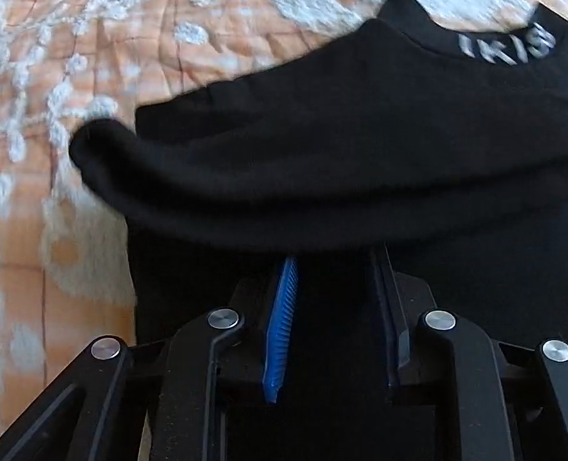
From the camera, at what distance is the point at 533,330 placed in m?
0.13

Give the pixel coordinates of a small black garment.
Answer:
(393, 131)

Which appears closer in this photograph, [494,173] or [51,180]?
[494,173]

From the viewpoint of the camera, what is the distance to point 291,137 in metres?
0.14

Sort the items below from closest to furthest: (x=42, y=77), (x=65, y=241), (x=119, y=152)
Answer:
(x=119, y=152) → (x=65, y=241) → (x=42, y=77)

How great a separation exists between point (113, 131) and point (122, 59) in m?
0.13

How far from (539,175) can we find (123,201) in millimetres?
158

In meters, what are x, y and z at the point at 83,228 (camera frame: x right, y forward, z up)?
(-0.091, 0.160, -0.003)

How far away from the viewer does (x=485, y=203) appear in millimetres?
132

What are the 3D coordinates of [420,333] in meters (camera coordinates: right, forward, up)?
(0.027, 0.074, -0.022)

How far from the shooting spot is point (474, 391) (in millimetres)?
57

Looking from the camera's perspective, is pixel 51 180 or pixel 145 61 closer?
pixel 51 180

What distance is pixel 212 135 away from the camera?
5.67 inches

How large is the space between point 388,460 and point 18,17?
401 mm

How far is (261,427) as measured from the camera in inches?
4.57

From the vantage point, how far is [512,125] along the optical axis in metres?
0.13

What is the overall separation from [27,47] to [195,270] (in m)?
0.24

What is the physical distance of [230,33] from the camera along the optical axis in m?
0.22
